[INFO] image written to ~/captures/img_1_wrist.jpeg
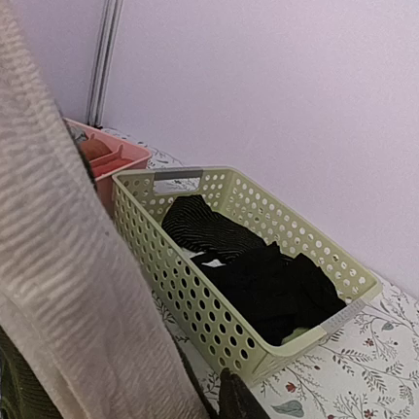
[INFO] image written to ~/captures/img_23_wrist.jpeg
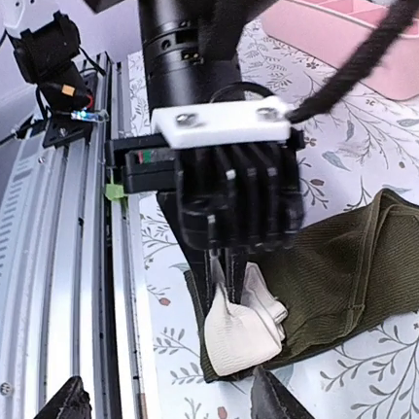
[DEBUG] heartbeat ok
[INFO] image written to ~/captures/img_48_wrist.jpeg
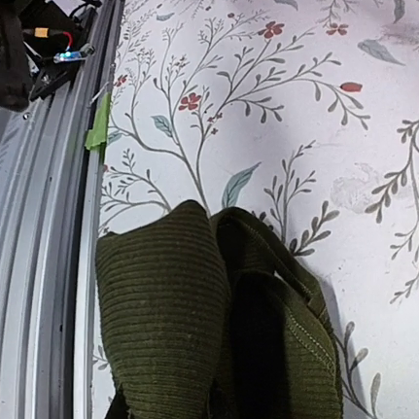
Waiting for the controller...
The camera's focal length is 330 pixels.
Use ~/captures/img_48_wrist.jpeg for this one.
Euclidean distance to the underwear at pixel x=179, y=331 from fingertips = 3.2cm.
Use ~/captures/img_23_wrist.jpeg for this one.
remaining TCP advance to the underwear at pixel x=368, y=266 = 8.3cm.
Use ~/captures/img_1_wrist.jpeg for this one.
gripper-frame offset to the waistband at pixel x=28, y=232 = 2.3cm to the left / 6.4cm up / 1.8cm back.
